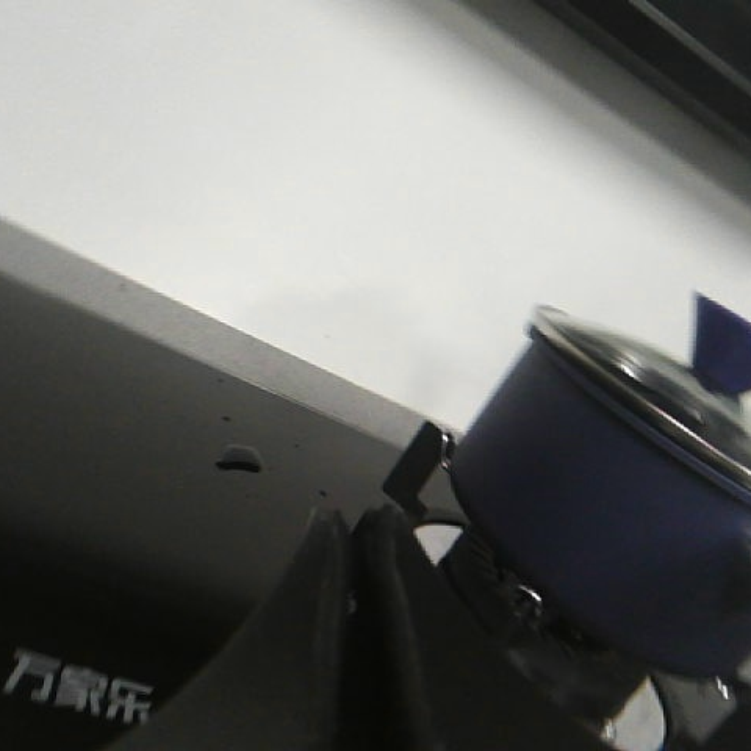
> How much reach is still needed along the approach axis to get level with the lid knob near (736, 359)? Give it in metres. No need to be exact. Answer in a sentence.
Looking down the gripper's axis, the fingertips are behind the lid knob near (736, 359) by 0.20 meters.
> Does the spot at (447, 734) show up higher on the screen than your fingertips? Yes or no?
No.
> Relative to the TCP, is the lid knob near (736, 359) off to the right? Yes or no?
Yes.
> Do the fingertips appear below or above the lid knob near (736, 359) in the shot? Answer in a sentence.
In the shot, the fingertips are below the lid knob near (736, 359).
